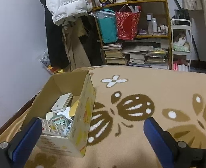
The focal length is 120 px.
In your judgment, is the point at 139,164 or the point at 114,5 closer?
the point at 139,164

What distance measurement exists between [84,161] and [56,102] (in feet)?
0.783

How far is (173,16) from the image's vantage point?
38.73 inches

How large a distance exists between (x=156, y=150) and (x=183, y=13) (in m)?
1.089

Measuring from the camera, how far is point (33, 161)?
255mm

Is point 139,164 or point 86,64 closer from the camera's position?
point 139,164

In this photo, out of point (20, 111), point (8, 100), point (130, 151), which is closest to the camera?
point (130, 151)

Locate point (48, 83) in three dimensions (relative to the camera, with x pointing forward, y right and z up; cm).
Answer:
(38.7, -18.2, 0.1)

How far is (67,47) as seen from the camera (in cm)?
114.3

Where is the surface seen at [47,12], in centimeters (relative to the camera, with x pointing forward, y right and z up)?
(94.3, -51.6, 67.3)

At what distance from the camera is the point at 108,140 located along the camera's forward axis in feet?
0.966

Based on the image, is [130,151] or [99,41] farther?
[99,41]

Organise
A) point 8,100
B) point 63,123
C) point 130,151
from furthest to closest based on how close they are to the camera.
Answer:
point 8,100 > point 63,123 > point 130,151

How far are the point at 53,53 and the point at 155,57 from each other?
0.982m

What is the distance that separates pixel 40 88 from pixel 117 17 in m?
1.086

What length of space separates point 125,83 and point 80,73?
0.181m

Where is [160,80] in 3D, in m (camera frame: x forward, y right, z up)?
(0.451, 0.226, 0.014)

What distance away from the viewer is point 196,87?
0.363m

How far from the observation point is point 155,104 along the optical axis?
356 millimetres

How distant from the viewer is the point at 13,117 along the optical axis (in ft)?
3.208

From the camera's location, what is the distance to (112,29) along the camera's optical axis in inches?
40.18

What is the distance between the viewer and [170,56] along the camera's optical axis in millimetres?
1003

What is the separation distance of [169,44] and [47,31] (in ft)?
3.769
